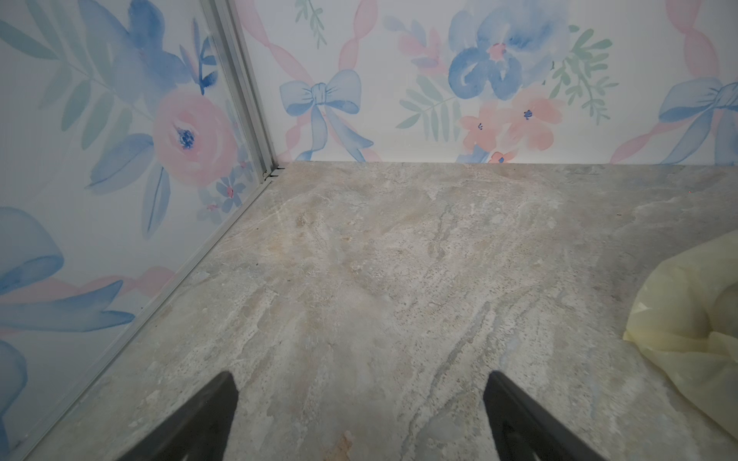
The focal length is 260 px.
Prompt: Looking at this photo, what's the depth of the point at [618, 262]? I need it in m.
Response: 0.236m, roughly.

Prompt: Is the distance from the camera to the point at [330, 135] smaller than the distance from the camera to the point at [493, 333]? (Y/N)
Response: N

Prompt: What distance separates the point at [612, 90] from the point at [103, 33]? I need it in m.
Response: It's about 0.615m.

